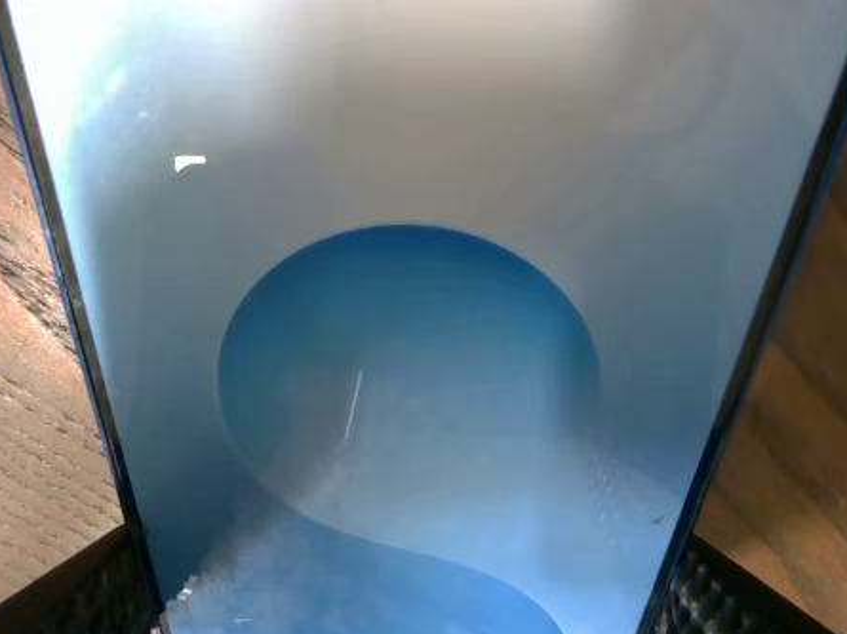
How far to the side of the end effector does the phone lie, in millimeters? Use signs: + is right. +3
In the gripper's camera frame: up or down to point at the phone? up
